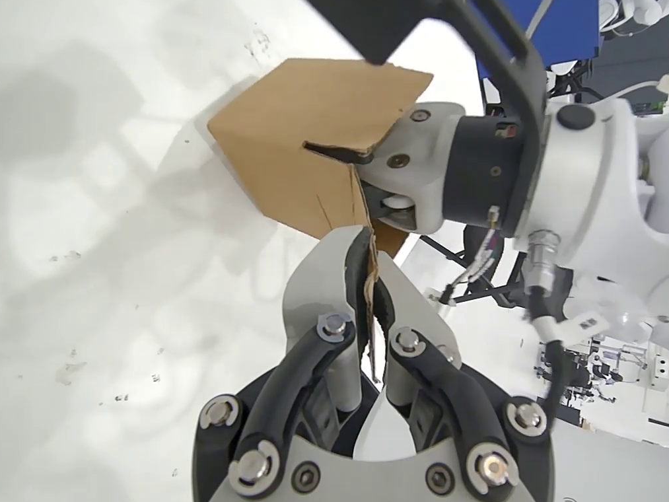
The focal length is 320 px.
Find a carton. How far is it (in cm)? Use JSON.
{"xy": [297, 159], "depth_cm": 16.6}
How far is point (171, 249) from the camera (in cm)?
20.1
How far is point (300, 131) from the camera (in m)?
0.168
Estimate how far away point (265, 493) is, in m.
0.055
